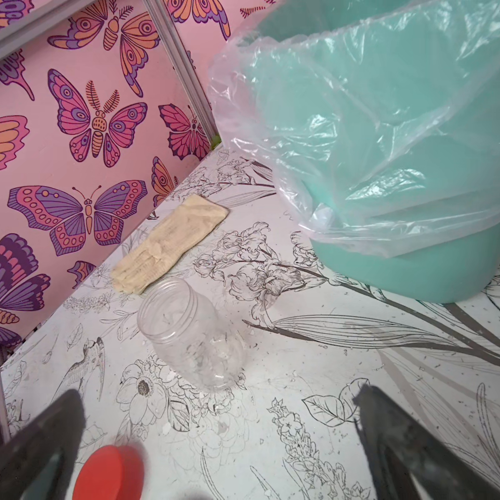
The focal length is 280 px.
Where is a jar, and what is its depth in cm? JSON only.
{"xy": [194, 339], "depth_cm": 26.9}
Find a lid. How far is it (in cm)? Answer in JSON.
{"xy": [111, 474], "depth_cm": 29.2}
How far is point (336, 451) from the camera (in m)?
0.249
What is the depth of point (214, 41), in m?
0.624
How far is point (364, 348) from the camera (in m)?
0.292
